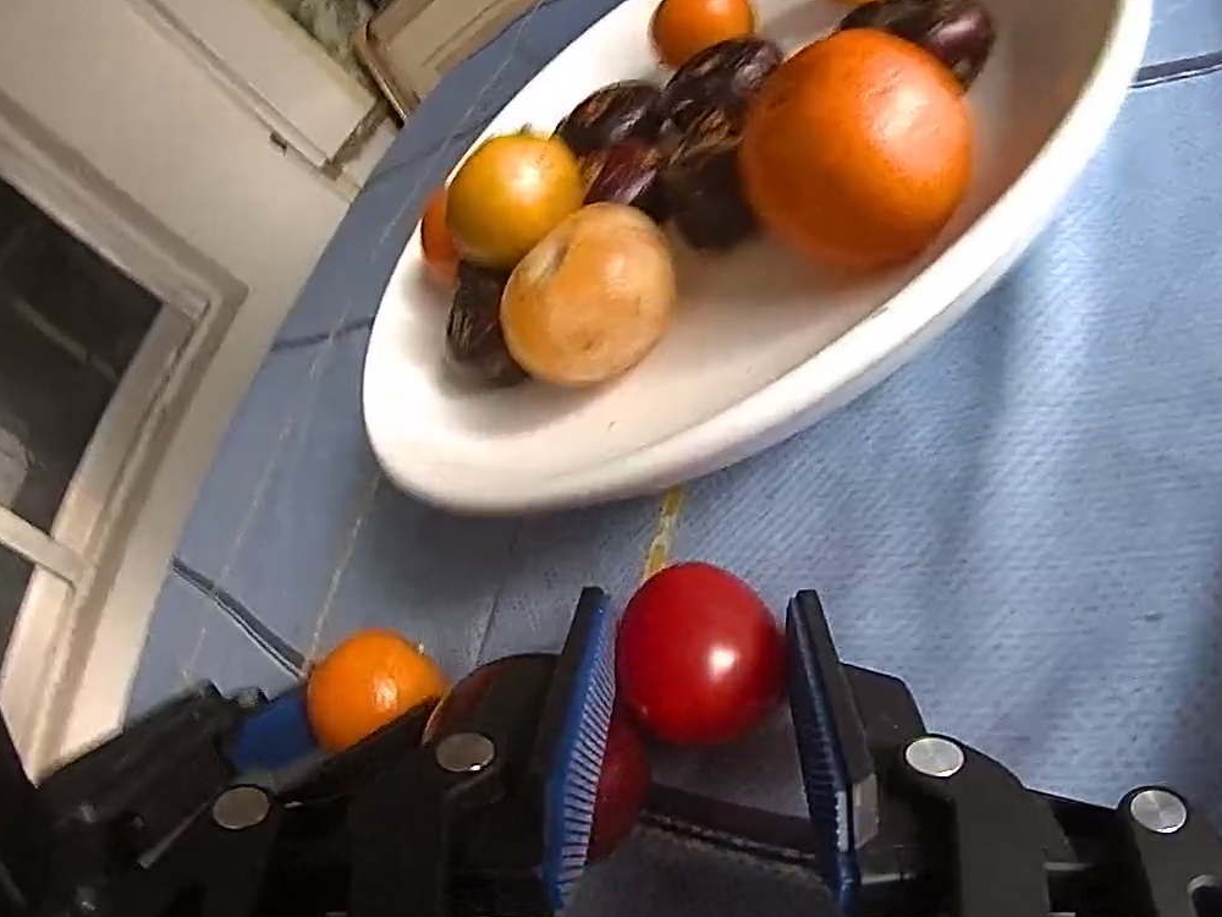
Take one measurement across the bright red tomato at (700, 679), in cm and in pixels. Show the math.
Actual size ≈ 3.1 cm
Endpoints: (700, 561), (700, 747)
Size in the image = 747 - 561 = 186 px
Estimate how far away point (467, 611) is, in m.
0.192
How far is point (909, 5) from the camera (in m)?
0.157
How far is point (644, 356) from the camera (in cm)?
17.5
